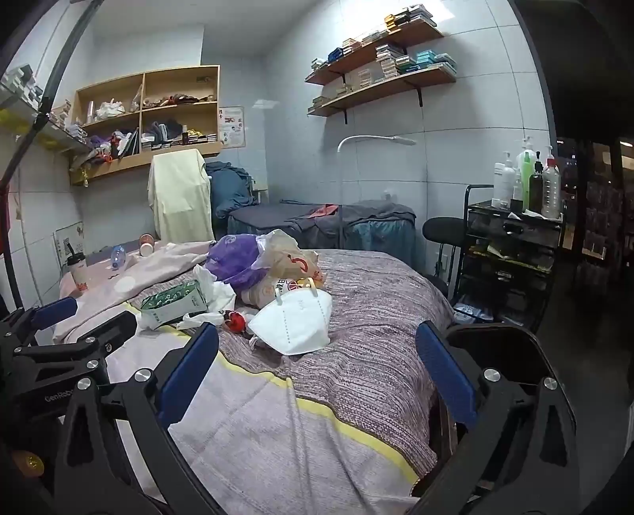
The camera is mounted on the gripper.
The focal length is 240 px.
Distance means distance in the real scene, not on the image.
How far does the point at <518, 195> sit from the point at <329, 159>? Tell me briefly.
Around 1.64m.
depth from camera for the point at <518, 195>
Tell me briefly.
Its depth is about 0.57m.
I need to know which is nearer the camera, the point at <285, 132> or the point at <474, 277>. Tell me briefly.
It's the point at <474, 277>.
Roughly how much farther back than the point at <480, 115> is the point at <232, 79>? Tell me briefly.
1.66m, approximately.
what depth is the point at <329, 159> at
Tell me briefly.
The point at <329, 159> sits about 1.97m away.
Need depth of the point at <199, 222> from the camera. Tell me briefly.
Roughly 1.60m from the viewpoint.
